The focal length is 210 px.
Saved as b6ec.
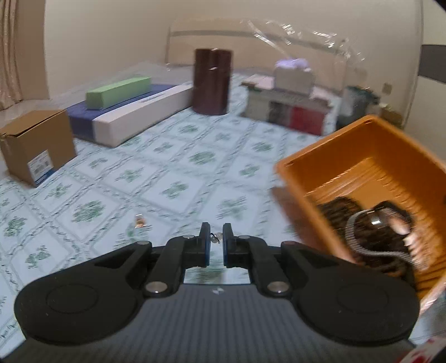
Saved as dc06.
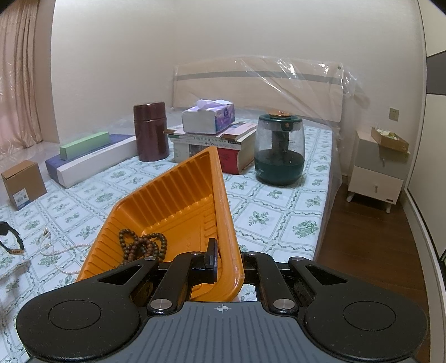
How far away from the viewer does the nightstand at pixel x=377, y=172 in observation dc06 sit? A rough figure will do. 1108 millimeters
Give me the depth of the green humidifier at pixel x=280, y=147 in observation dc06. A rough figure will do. 444 millimeters
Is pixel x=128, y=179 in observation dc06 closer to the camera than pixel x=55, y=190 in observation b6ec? Nope
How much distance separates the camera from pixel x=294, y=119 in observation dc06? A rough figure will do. 422 millimeters
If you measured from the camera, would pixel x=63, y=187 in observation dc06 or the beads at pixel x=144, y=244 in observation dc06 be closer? The beads at pixel x=144, y=244 in observation dc06
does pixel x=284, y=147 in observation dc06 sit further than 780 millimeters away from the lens Nope
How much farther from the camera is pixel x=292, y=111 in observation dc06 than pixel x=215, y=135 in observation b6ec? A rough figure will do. 1015 millimeters
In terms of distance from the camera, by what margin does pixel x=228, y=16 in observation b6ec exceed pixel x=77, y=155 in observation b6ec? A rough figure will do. 1012 millimeters
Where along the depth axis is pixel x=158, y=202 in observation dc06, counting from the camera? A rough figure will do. 333 millimeters
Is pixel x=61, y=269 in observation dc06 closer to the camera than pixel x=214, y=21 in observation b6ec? Yep
